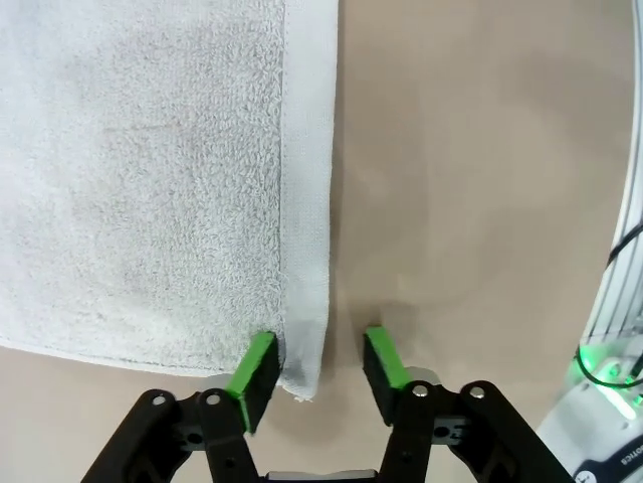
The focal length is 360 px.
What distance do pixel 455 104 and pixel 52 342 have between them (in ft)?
0.72

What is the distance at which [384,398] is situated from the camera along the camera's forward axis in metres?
0.11

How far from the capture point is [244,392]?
0.11 m

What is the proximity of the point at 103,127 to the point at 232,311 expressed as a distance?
0.09 meters

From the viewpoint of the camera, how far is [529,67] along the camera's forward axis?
0.11 metres

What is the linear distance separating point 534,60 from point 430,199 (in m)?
0.07

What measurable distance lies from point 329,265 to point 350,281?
1.1cm

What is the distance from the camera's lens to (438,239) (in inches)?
5.36

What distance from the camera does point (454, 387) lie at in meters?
0.17

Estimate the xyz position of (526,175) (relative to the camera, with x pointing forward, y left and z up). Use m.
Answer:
(0.127, -0.082, 0.029)

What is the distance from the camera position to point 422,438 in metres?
0.08

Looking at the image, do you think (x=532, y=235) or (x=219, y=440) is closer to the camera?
(x=219, y=440)

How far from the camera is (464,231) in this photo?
0.14m

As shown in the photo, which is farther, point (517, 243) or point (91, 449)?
point (91, 449)

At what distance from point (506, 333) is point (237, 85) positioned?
0.16m

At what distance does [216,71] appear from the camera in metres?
0.11

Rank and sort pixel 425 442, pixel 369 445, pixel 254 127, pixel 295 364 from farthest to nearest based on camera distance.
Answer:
pixel 369 445 → pixel 295 364 → pixel 254 127 → pixel 425 442

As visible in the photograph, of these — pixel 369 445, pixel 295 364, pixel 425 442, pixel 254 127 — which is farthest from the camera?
pixel 369 445

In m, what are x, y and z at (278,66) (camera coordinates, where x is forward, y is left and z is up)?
(0.112, 0.014, 0.061)

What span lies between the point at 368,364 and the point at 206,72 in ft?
0.40

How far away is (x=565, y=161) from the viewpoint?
0.12 metres

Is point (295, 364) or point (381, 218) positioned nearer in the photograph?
point (381, 218)

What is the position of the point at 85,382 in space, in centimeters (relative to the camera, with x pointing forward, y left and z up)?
(16.3, 13.0, -7.4)
